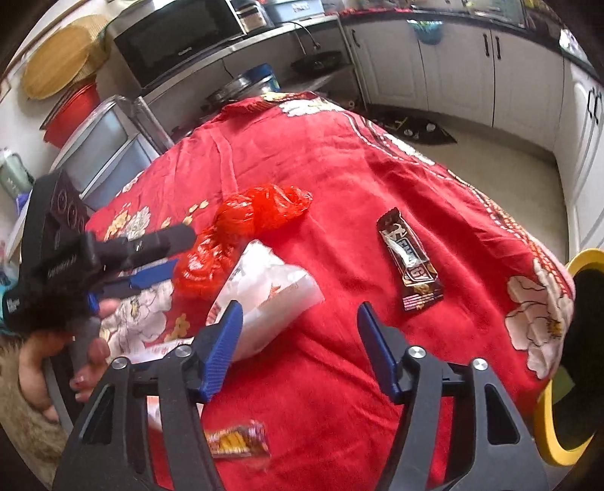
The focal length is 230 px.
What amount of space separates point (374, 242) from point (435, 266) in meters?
0.052

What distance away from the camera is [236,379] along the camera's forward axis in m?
0.150

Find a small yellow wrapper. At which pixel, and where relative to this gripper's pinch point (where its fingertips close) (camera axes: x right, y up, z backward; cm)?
[238, 440], offset (-4.4, -9.7, 1.5)

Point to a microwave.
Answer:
[177,38]

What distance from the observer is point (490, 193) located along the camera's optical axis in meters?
0.745

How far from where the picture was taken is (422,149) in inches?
40.45

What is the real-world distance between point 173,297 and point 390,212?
23.2 centimetres

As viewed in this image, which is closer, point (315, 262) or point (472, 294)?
point (472, 294)

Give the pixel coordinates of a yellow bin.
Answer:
(555, 427)

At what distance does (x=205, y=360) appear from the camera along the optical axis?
0.232 feet

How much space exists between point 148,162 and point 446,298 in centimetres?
91.7

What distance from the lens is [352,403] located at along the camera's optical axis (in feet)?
0.379

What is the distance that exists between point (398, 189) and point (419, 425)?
0.668 ft

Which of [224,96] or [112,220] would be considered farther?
[224,96]

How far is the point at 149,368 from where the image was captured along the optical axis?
64 millimetres

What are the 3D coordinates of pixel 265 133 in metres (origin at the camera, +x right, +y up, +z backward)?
(-0.058, 0.190, -0.349)

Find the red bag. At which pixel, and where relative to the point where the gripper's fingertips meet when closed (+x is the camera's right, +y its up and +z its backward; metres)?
(242, 223), offset (-0.047, 0.056, -0.051)

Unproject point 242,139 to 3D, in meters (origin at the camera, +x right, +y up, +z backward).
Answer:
(-0.104, 0.195, -0.376)

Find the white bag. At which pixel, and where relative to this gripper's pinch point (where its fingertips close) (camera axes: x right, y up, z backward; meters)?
(264, 295), offset (-0.023, 0.008, -0.009)

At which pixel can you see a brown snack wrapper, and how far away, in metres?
(412, 261), 0.148 metres

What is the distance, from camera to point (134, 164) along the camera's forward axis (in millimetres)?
617

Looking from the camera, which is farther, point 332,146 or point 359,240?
point 332,146

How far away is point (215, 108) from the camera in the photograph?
2.853 ft
